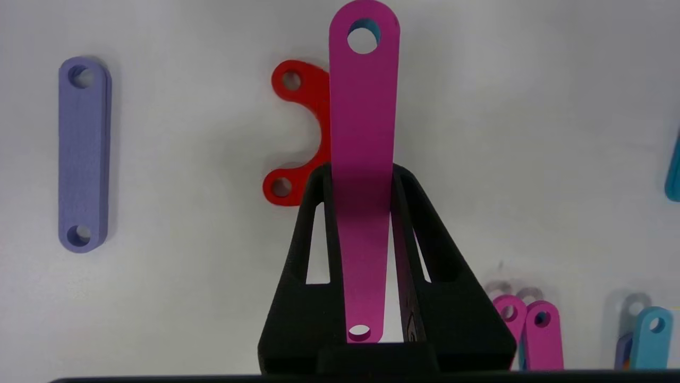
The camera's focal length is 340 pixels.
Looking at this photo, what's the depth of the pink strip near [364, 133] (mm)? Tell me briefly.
The z-distance from the camera to the pink strip near [364, 133] is 112 mm.
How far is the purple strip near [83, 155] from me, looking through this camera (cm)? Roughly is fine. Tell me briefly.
Along the camera's viewing axis, the purple strip near [83, 155] is 15 cm out.
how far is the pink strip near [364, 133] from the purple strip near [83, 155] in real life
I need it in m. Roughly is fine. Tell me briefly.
distance from the purple strip near [83, 155] to the pink strip near [364, 133] is roughly 0.13 m
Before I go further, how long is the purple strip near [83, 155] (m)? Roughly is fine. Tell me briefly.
Measured end to end, the purple strip near [83, 155] is approximately 0.09 m.
